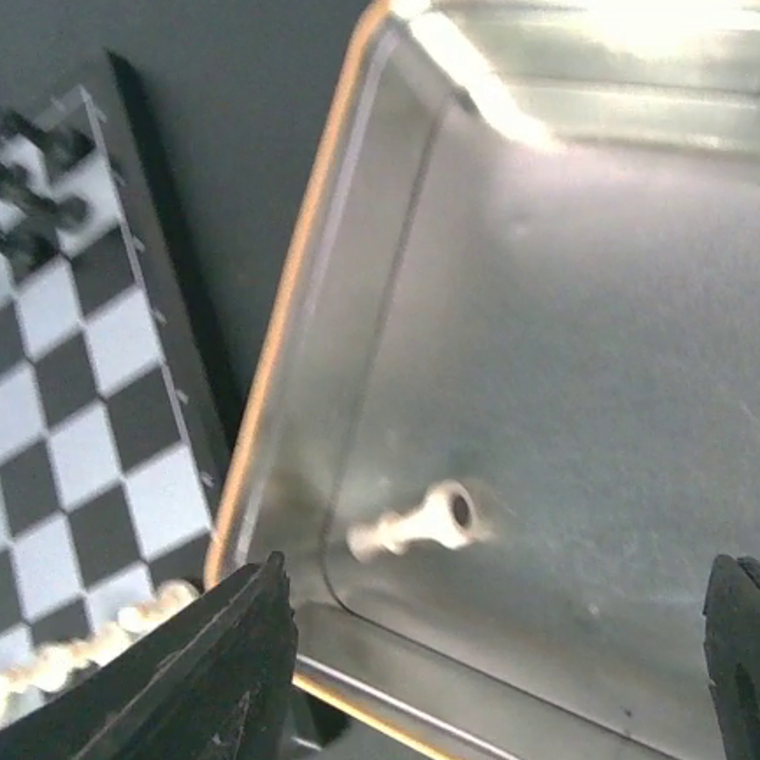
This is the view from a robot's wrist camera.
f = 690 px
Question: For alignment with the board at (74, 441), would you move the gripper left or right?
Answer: Left.

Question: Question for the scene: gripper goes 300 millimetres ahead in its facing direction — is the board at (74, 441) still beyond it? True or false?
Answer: False.

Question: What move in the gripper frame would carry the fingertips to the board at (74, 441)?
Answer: 159 millimetres to the left / 70 millimetres down / 144 millimetres forward.

